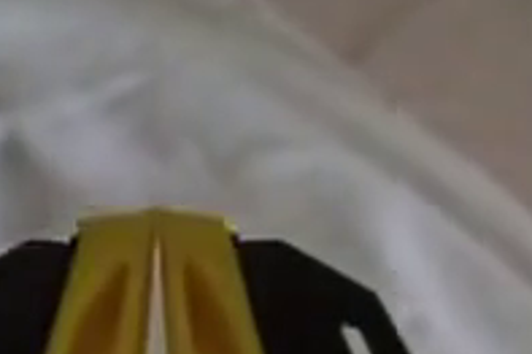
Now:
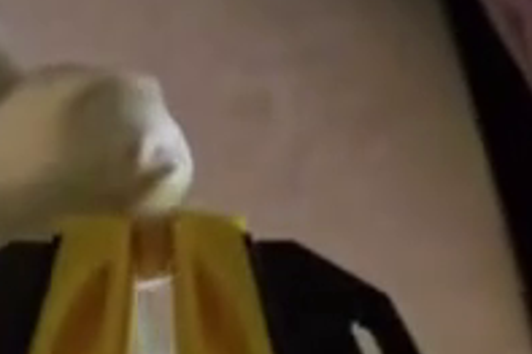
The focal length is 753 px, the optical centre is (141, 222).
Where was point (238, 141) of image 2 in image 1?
out of view
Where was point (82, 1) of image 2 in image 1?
out of view
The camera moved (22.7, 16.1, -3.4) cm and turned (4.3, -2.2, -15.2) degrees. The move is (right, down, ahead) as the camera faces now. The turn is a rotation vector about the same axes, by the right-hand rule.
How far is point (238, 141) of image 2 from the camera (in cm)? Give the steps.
Same point in image 1: out of view, so can't triangulate
Depth ≈ 26.8 cm
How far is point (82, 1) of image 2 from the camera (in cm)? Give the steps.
Same point in image 1: out of view, so can't triangulate
Depth ≈ 28.0 cm
